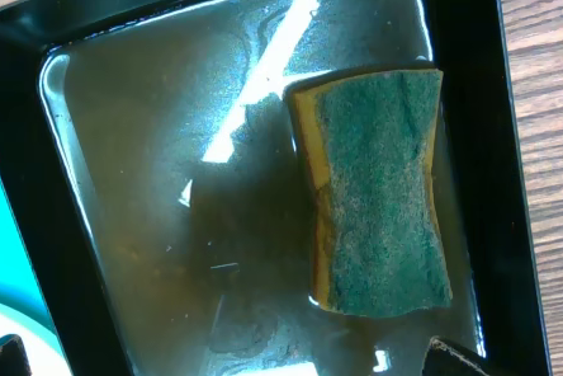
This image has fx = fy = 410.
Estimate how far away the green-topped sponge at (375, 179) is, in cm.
15.8
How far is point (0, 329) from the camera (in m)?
0.213
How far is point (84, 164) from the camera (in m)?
0.197
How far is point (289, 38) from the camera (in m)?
0.175
